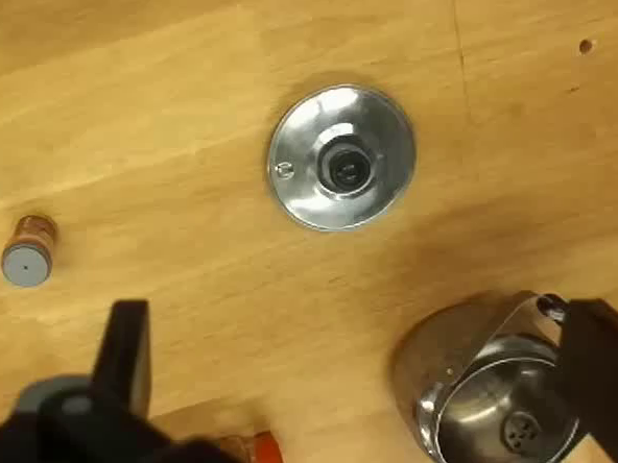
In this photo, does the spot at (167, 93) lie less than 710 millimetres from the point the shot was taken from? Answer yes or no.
Yes
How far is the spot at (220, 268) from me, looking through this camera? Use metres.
0.502 metres
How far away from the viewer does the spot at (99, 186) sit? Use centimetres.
46.6 centimetres
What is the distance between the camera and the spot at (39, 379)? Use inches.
19.8 inches
